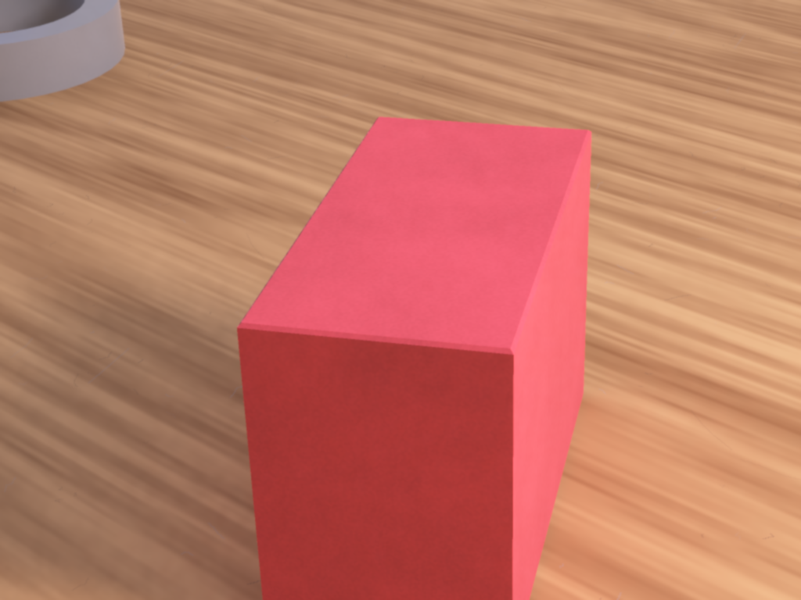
<question>How far does the box at (421, 366) lie from the point of view of this shot?</question>
<answer>approximately 0.297 metres</answer>
<question>How much distance separates the camera from the spot at pixel (86, 371)?</question>
<answer>approximately 0.441 metres</answer>
<question>How far is the spot at pixel (267, 315) from me, looking through this camera?</question>
<answer>approximately 0.306 metres</answer>
